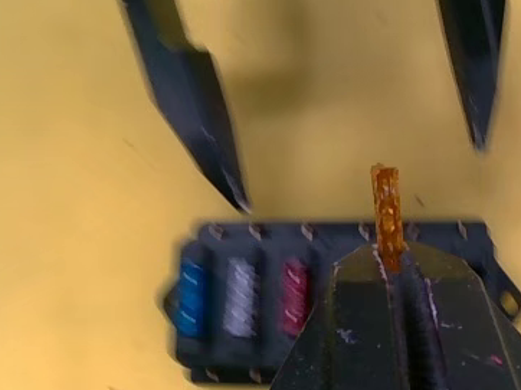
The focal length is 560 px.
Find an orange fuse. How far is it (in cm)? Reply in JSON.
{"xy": [390, 241], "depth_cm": 9.1}
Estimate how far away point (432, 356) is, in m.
0.066
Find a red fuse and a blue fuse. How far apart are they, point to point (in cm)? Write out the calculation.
Red fuse: pixel (294, 305), depth ≈ 15.8 cm
Blue fuse: pixel (192, 279), depth ≈ 16.1 cm
Offset across the image ≈ 3.0 cm
Depth offset = 16.1 − 15.8 = 0.3 cm
Straight-line distance = √(offset across the image² + depth offset²) = √(3.0² + 0.3²) = 3.0 cm
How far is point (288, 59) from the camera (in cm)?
19.8
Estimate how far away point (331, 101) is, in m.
0.195
